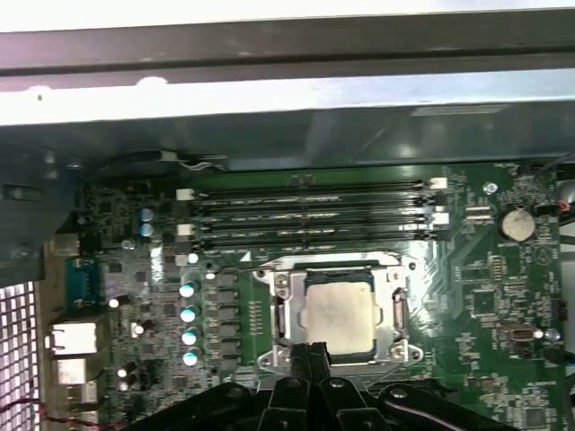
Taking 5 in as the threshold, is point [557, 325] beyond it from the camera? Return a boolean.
true
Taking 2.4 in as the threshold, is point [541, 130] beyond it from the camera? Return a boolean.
true
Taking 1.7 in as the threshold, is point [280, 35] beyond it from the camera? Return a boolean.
true
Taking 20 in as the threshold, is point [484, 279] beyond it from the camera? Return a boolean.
false
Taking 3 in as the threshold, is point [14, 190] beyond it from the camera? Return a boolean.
true
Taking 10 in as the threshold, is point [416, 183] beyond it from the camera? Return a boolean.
false
